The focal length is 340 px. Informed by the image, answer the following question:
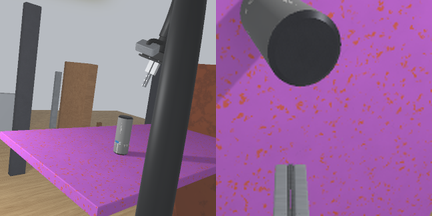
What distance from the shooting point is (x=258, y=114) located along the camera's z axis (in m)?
0.392

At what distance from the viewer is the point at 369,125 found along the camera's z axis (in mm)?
458

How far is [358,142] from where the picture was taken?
0.464 meters

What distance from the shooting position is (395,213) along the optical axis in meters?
0.557

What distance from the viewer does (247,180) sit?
42.6 cm
